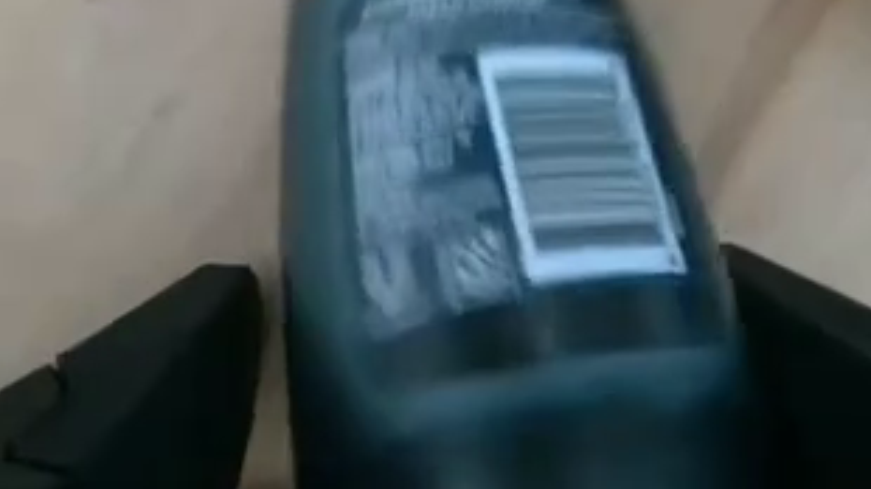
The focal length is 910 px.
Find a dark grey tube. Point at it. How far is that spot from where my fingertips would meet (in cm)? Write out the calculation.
Where the fingertips would meet: pixel (474, 280), depth ≈ 11.0 cm
Dark grey tube: pixel (495, 167), depth ≈ 7.0 cm
Forward = object depth − fingertip depth = 7.0 − 11.0 = -4.0 cm
Right of the fingertips ≈ -0.2 cm
Down from the fingertips ≈ -1.5 cm
Distance = √(forward² + right² + down²) = √((-4.0)² + (-0.2)² + (-1.5)²) = 4.3 cm
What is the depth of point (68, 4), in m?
0.105
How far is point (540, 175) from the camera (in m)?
0.070
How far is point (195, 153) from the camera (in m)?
0.104
